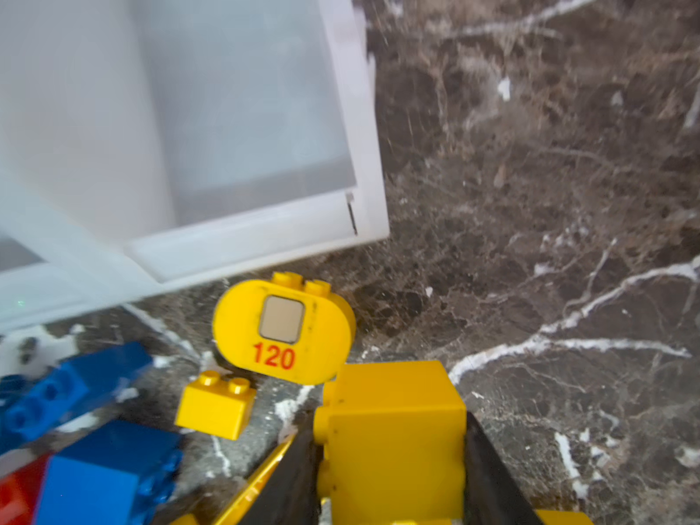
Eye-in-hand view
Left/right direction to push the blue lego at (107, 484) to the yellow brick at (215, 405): right.
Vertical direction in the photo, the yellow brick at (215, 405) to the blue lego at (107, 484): down.
